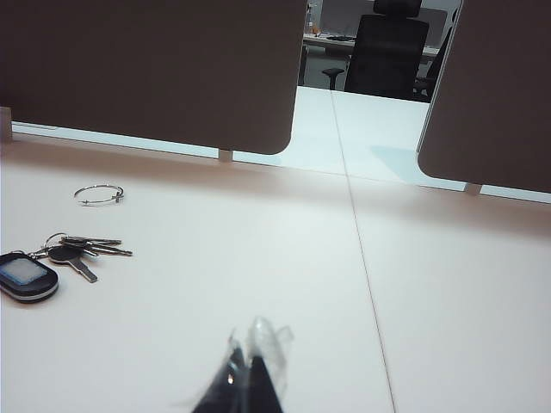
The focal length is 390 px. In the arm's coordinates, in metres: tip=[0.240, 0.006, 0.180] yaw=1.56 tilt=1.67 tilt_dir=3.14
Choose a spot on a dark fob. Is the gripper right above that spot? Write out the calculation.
Dark fob: at (27, 276)
Spot straight below the gripper: below the image
Offset right in the image: about -0.197 m
Offset up in the image: about 0.209 m
Image right, in the arm's axes = (cos(yaw), sin(yaw)) = (cos(1.56), sin(1.56)) = (0.011, 1.000)
Image up, in the arm's axes = (-sin(yaw), cos(yaw)) = (-1.000, 0.011)
Move = offset right * image right + offset up * image up = -0.197 * (0.011, 1.000) + 0.209 * (-1.000, 0.011) = (-0.211, -0.195) m
Goal = tip + move = (0.240, 0.006) + (-0.211, -0.195) = (0.029, -0.189) m
Length of the move = sqrt((-0.211)^2 + (-0.195)^2) = 0.287 m
Lined up (within 0.02 m)? 0.287 >= 0.02, so no
